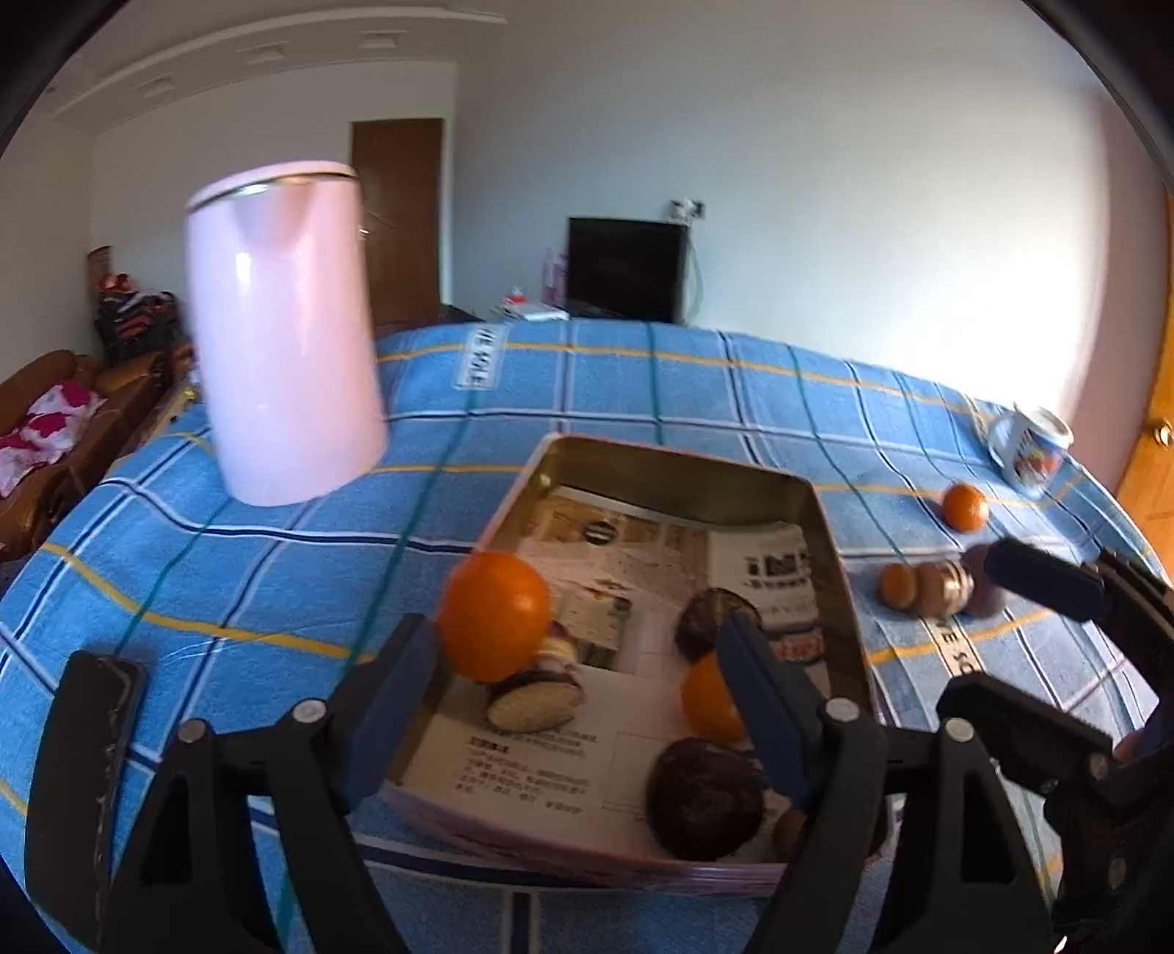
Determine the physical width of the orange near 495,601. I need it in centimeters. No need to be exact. Approximately 3 centimeters.
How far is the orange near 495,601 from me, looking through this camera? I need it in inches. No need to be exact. The orange near 495,601 sits about 5 inches away.
